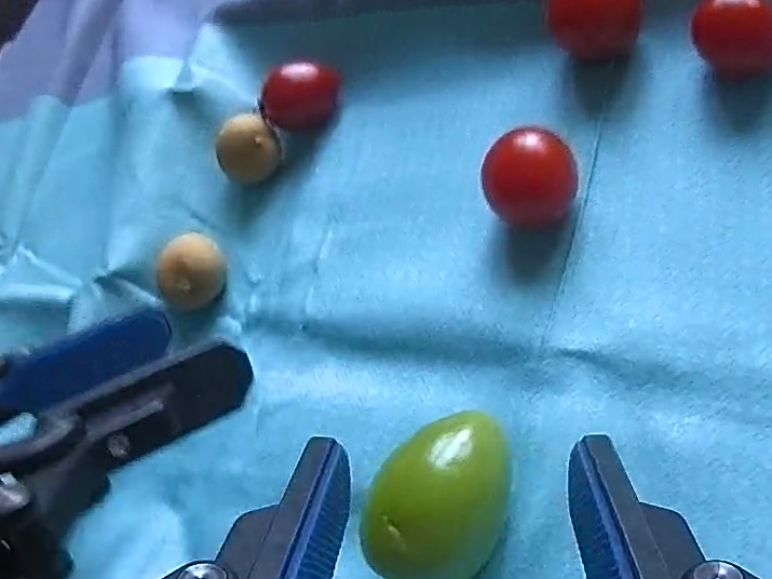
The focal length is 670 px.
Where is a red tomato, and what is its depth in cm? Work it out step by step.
Pixel: (529, 177)
Opposite edges: (529, 126), (529, 227)
Size in pixels = 227 - 126 = 101 px
True size: about 2.8 cm
Distance from the camera = focal length * true size / size in pixels = 670 * 2.8 / 101 = 18.6 cm
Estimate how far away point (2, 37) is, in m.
1.677
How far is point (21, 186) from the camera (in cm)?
34.1
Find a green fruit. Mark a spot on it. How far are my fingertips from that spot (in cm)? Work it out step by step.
Where the fingertips would meet: at (468, 466), depth: about 12.9 cm
Green fruit: at (433, 519), depth: about 13.3 cm
Forward = object depth - fingertip depth = 13.3 - 12.9 = 0.4 cm
Right of the fingertips: about -0.7 cm
Down from the fingertips: about 1.3 cm
Total distance = sqrt(forward^2 + right^2 + down^2) = sqrt(0.4^2 + (-0.7)^2 + 1.3^2) = 1.5 cm
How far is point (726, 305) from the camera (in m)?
0.159
